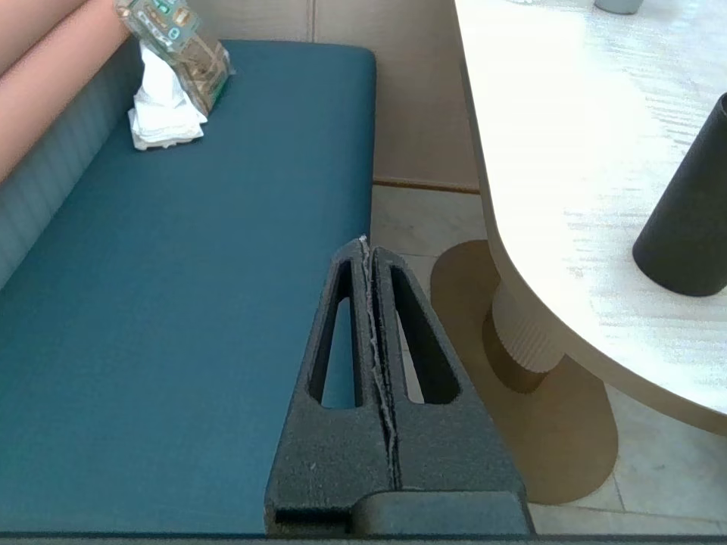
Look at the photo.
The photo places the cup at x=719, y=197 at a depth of 30.8 centimeters.
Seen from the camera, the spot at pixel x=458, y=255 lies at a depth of 155.4 centimeters.
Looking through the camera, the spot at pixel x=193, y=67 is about 100.8 centimeters away.
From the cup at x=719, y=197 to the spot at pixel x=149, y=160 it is 89.8 centimeters.
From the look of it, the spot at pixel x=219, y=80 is 108.4 centimeters from the camera.
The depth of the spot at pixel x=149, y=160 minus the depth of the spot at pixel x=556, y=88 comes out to 35.9 centimeters.
